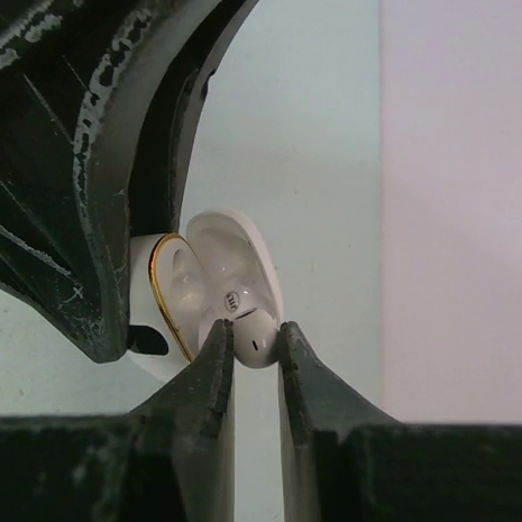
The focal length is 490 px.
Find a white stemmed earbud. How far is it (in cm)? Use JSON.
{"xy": [254, 324], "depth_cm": 14.0}
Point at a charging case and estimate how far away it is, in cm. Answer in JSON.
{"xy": [204, 277], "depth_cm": 15.0}
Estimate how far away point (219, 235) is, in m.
0.147
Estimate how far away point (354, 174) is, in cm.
67.7
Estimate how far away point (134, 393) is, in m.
0.417
